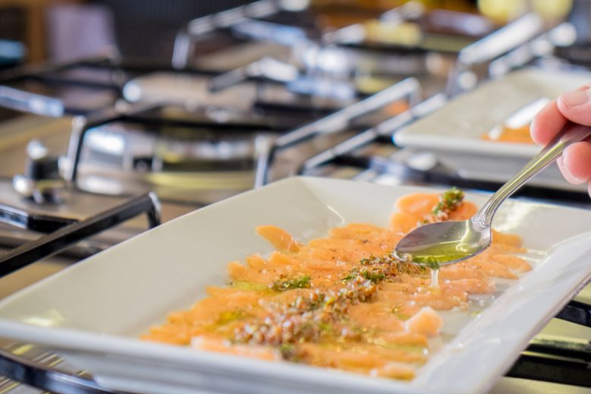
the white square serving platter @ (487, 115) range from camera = 1306 mm
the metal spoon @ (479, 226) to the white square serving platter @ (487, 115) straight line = 446 mm
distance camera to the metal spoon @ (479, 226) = 874 mm
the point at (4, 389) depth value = 786 mm
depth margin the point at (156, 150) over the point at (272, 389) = 603 mm
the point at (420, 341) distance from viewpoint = 739 mm
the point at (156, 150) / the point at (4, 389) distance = 492 mm
